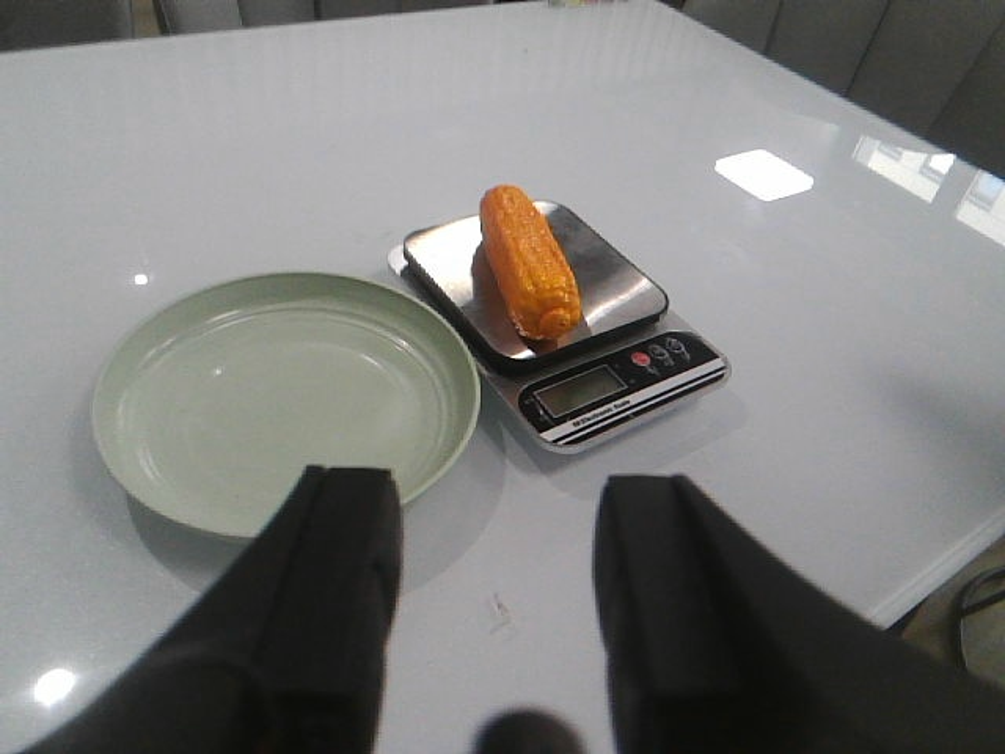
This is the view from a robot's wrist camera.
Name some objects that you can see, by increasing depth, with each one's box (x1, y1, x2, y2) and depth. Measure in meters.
green plate: [93, 273, 481, 537], 0.418 m
digital kitchen scale: [388, 201, 730, 452], 0.470 m

